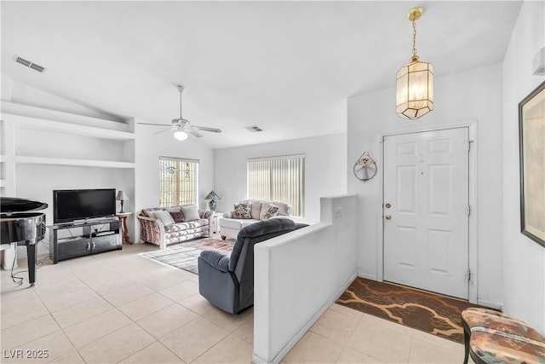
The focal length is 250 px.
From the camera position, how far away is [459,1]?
2002mm

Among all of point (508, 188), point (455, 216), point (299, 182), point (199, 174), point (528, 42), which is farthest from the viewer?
point (199, 174)

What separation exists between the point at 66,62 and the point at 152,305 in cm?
374

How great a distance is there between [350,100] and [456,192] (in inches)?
74.9

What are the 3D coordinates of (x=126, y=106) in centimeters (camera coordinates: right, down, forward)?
(-302, -157, 507)

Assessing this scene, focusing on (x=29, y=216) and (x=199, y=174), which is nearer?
(x=29, y=216)

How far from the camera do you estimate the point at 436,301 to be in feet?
9.59

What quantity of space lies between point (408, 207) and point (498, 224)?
91 cm

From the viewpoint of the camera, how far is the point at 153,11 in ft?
8.20

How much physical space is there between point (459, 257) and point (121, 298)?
4.18 metres

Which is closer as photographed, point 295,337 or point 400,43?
point 295,337

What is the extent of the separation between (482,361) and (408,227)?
208cm

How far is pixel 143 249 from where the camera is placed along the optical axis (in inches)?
209

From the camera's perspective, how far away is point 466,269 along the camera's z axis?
9.66ft

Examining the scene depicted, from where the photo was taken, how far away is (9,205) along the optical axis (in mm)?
3209

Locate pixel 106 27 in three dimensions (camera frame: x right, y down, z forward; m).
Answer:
(-1.92, -1.79, 2.85)

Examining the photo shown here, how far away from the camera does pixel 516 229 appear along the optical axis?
2.21 m

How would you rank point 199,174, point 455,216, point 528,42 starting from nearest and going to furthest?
point 528,42 < point 455,216 < point 199,174

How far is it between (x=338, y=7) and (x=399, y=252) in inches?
119

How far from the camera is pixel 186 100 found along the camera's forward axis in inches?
181

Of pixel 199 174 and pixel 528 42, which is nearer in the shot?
pixel 528 42

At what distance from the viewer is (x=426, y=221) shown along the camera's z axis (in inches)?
125

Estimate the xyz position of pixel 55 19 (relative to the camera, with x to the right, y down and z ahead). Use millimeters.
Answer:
(-2481, -1862, 2807)
